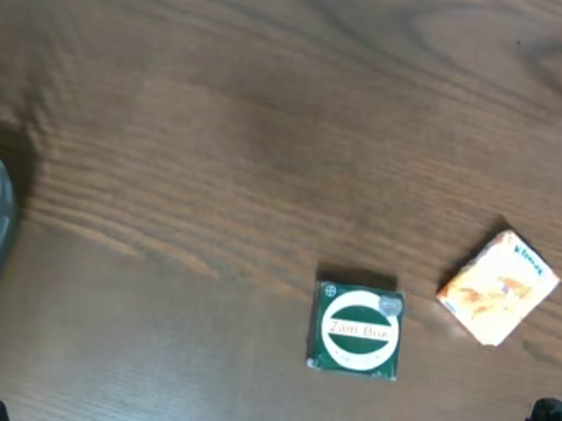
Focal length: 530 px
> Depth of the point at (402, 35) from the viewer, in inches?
18.2 in
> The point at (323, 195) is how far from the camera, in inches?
16.8 in
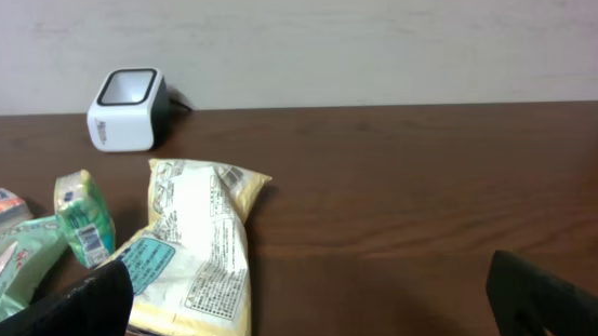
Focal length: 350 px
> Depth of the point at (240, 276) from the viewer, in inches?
10.1 in
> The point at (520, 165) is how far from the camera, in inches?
16.9 in
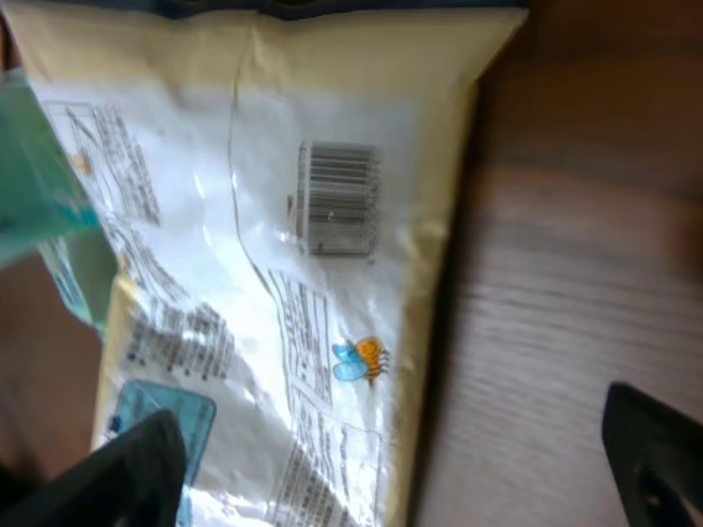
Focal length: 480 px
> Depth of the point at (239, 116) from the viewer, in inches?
4.8 in
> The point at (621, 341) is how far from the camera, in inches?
4.6 in
